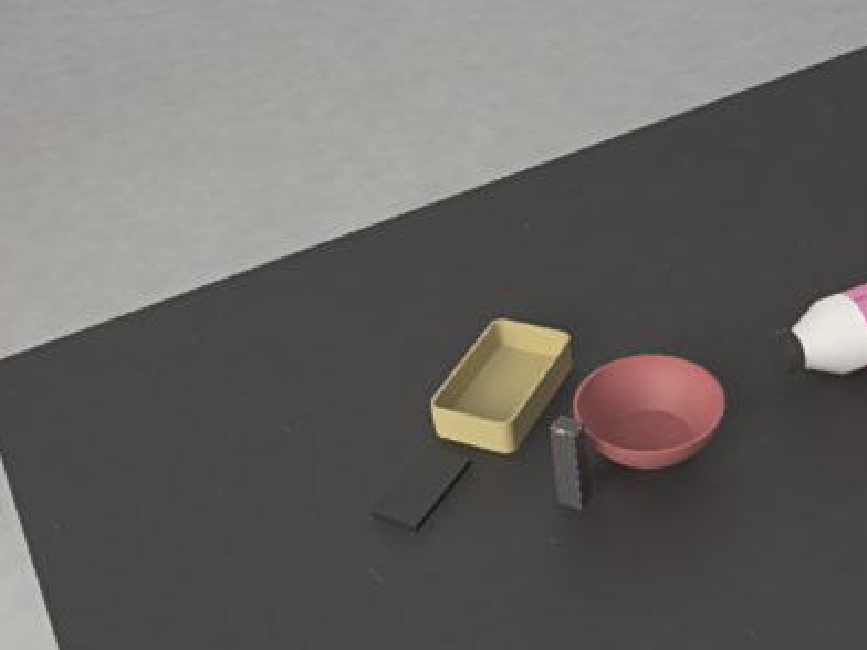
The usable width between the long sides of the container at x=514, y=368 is 5.9 cm.
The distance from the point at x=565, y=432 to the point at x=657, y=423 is 11.0 cm.
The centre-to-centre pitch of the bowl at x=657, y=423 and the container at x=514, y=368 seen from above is 11.5 cm.
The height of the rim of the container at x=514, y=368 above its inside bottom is 2.4 cm.
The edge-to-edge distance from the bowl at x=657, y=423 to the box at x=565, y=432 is 1.4 cm.
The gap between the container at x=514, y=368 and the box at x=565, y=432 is 5.4 cm.
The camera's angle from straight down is 54 degrees.
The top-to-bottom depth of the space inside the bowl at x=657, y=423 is 3.1 cm.
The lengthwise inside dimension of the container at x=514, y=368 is 10.2 cm.
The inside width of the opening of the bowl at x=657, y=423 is 9.4 cm.
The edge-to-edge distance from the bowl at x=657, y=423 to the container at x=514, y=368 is 3.5 cm.
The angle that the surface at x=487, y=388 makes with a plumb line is 89 degrees.
